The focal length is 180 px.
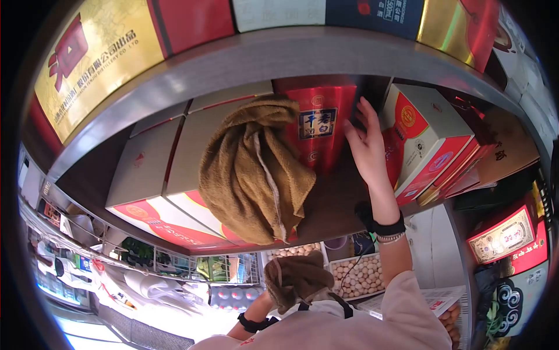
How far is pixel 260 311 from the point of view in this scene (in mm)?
328

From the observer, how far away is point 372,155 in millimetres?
240

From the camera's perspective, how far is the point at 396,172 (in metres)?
0.30

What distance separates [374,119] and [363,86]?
0.559 feet

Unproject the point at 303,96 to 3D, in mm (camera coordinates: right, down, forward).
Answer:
(18, -131, 259)

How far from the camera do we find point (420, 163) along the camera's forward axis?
0.23 meters

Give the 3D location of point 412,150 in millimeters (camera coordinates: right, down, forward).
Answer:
(197, -49, 242)

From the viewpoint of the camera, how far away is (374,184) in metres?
0.25

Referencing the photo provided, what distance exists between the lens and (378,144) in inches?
9.48

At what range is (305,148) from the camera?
36.1 cm

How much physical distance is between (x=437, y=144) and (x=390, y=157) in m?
0.13

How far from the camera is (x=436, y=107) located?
21.4 cm

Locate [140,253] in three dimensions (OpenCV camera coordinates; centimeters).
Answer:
(-41.4, 20.0, 32.8)

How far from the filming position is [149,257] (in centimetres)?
33.3

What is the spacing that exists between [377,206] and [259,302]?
1.053 feet
